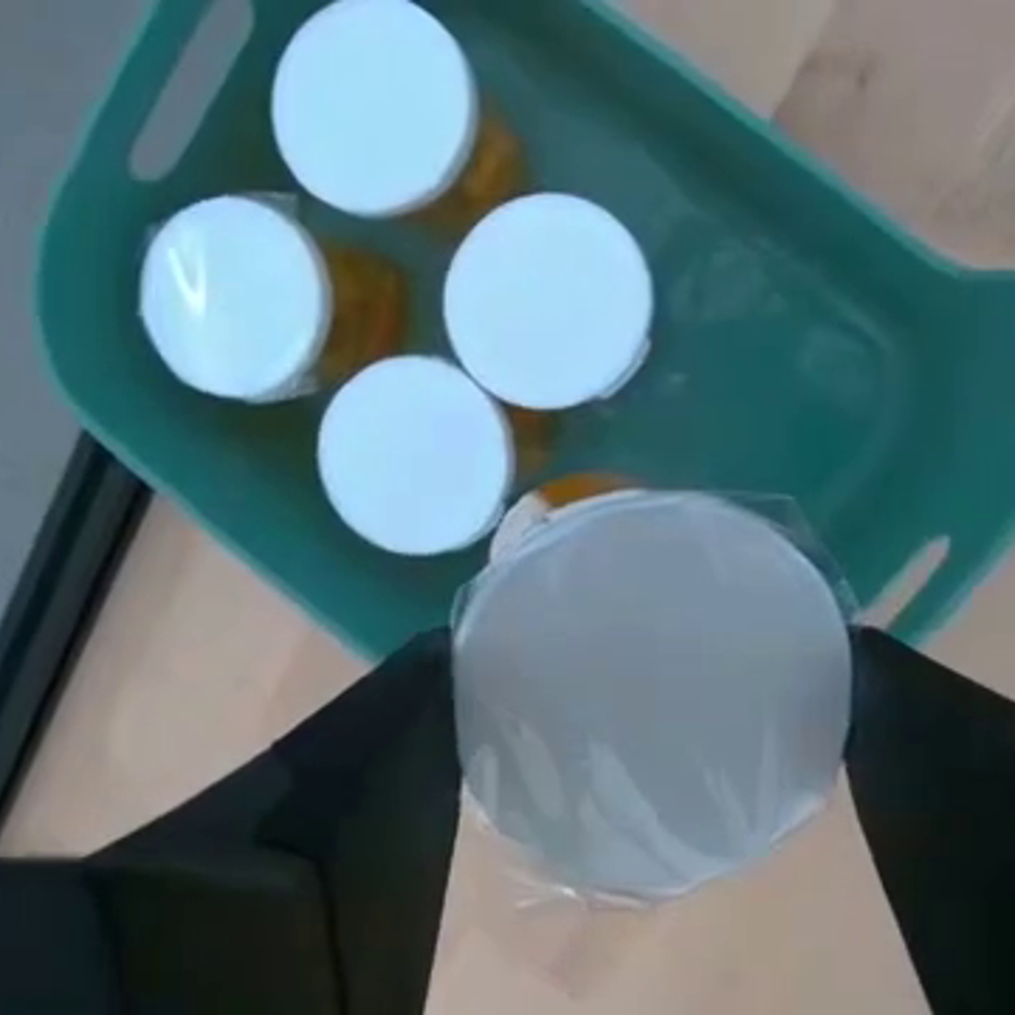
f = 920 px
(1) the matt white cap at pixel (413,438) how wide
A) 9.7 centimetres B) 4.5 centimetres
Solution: B) 4.5 centimetres
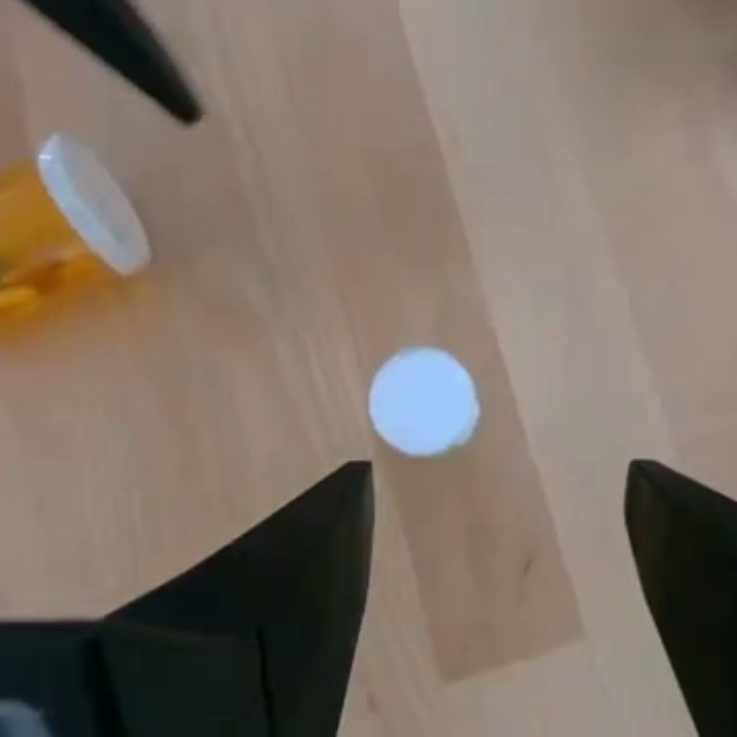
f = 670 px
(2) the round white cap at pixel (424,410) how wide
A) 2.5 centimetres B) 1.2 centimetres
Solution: A) 2.5 centimetres
